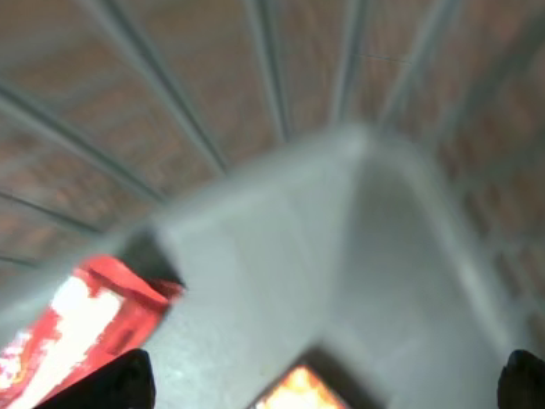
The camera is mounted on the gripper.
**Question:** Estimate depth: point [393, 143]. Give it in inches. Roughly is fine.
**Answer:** 10 in

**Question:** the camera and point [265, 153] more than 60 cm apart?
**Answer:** No

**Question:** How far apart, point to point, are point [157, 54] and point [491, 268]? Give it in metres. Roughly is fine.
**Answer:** 0.19 m

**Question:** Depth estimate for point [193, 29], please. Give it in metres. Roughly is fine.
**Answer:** 0.13 m

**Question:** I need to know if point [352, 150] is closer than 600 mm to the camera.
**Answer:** Yes

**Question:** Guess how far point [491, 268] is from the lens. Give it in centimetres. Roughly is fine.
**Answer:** 23 cm

